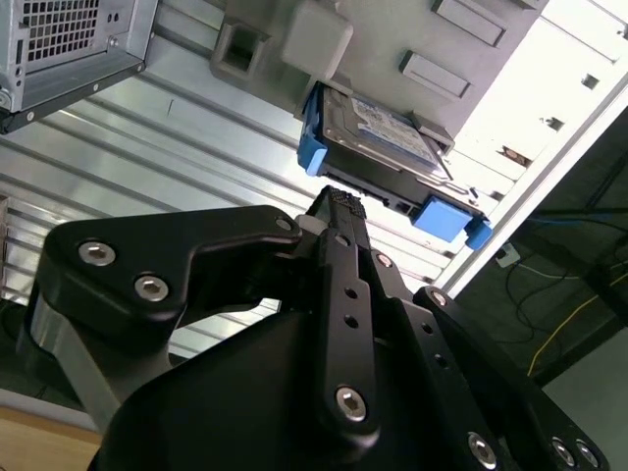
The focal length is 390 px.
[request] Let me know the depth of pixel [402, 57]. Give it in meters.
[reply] Approx. 0.309 m.
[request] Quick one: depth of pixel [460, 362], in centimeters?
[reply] Approx. 10.2 cm.
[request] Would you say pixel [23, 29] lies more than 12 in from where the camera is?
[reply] No.
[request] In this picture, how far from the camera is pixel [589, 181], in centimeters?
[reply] Approx. 120.3 cm.
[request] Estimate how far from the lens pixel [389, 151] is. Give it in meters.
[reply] Approx. 0.222 m.
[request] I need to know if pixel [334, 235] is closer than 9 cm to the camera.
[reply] No.
